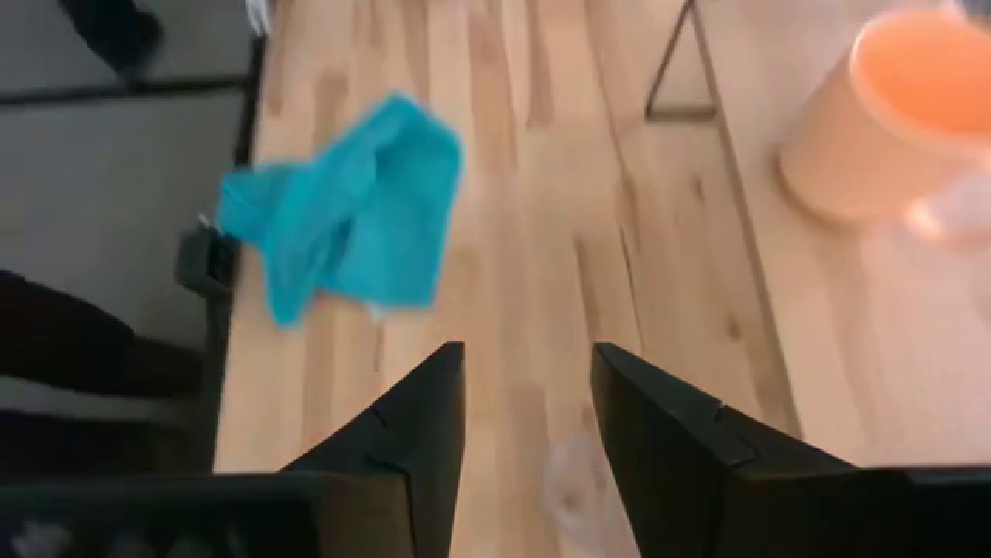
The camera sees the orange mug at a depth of 0.238 meters.
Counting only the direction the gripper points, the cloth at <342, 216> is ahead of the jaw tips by 0.358 meters.
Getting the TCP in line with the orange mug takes 0.178 meters to the right and 0.033 meters up.
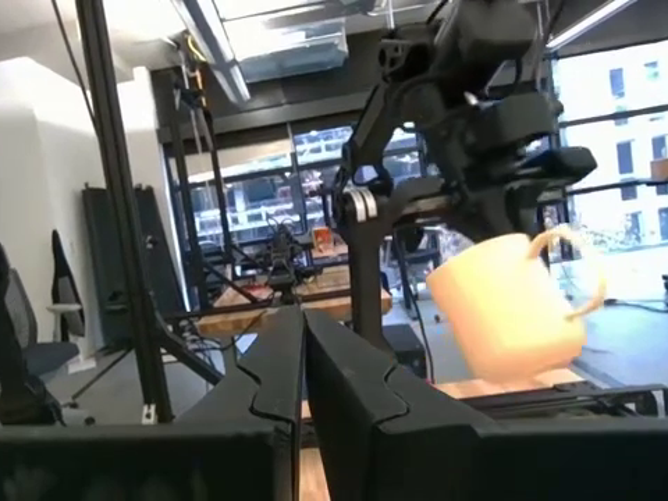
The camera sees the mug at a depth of 0.323 meters.
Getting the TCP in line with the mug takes 0.168 meters to the right and 0.111 meters down.
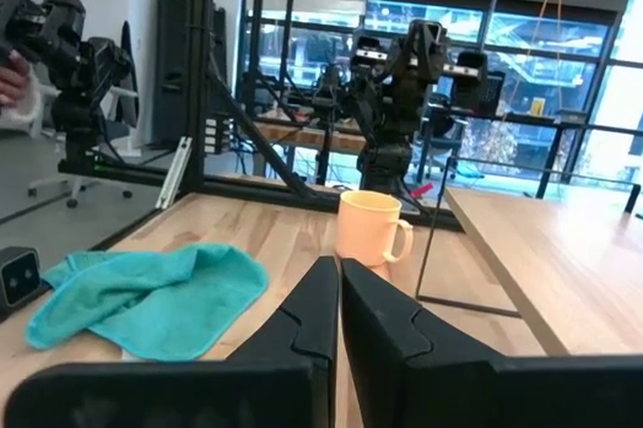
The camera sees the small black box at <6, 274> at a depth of 0.360 meters.
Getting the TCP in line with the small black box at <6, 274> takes 0.286 meters to the left and 0.130 meters down.
